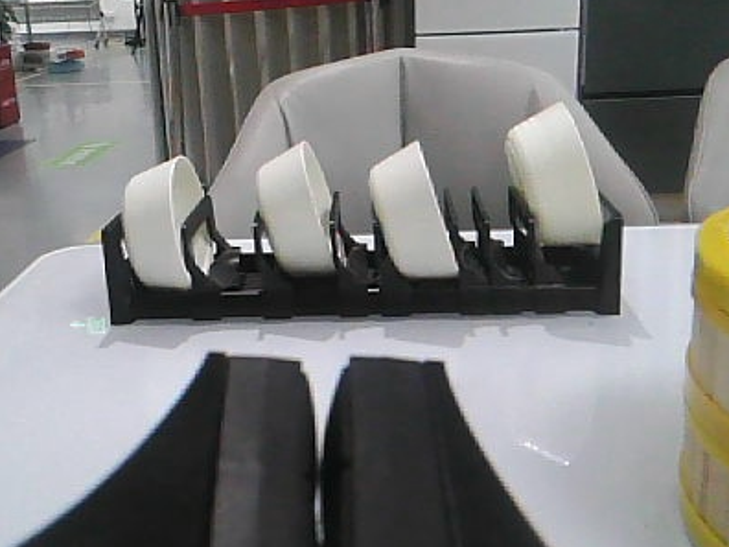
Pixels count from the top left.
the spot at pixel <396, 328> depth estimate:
70 centimeters
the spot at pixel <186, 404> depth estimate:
10 centimeters
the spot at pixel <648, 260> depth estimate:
83 centimeters
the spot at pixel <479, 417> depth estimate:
57 centimeters
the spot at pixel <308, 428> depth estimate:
10 centimeters
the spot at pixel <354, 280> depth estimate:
72 centimeters
